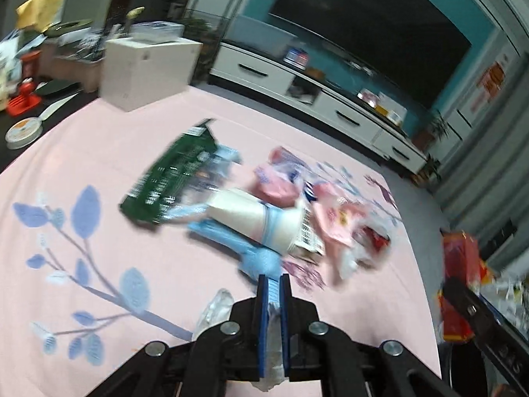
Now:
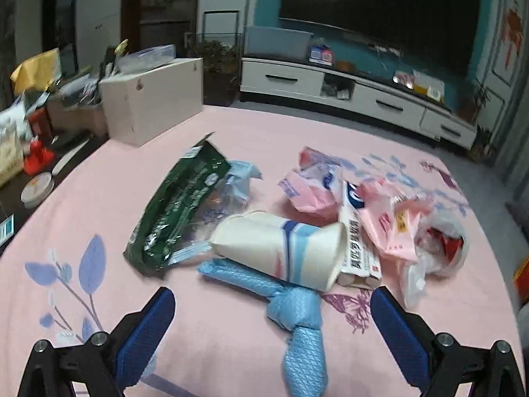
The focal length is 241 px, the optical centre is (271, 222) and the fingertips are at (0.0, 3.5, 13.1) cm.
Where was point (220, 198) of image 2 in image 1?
[206, 173]
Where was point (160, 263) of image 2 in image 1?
[156, 217]
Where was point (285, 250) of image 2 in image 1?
[264, 221]
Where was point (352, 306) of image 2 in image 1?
[300, 272]
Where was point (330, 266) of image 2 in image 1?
[291, 239]
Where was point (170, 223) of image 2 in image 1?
[169, 185]
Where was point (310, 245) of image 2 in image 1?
[281, 221]
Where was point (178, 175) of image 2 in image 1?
[181, 147]
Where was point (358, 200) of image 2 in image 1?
[311, 195]
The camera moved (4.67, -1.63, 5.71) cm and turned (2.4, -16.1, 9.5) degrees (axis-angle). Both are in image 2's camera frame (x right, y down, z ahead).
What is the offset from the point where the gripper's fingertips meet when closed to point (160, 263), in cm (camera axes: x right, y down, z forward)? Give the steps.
In image 1: (156, 217)
Lens distortion: small
With the camera's turn undone = (156, 217) rotated by (-2.4, 16.1, -9.5) degrees = (232, 239)
Shift in x = 232 - 160 = 72 px
Pixels from centre = 232 - 271 = -39 px
Depth = (focal length × move right - pixels from centre × move ahead) / shift = (241 × 4.67 - (-39) × 5.71) / 72 = (1125.47 - (-222.69)) / 72 = 1348.16 / 72 = 18.7 cm
Right of the camera ≈ -9.4 cm
Down from the camera ≈ 3.5 cm
From the fingertips = (right, down, depth) - fingertips = (-9.4, 3.5, 18.7) - (0.0, 3.5, 13.1) = (-9.4, 0.0, 5.6) cm
Between the fingers? no
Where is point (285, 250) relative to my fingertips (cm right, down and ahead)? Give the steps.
In image 1: (264, 221)
Lens distortion: small
With the camera's turn undone = (264, 221) rotated by (-2.4, 16.1, -9.5) degrees = (334, 227)
Shift in x = 334 - 285 = 49 px
Pixels from centre = 334 - 271 = 63 px
Depth = (focal length × move right - pixels from centre × move ahead) / shift = (241 × 4.67 - 63 × 5.71) / 49 = (1125.47 - 359.73) / 49 = 765.74 / 49 = 15.6 cm
Right of the camera = (x - centre x) × depth / focal length = (285 - 271) × 15.6 / 241 = 0.9 cm
Down from the camera = (y - centre y) × depth / focal length = (250 - 222) × 15.6 / 241 = 1.8 cm
From the fingertips = (right, down, depth) - fingertips = (0.9, 1.8, 15.6) - (0.0, 3.5, 13.1) = (0.9, -1.7, 2.5) cm
Between the fingers? no
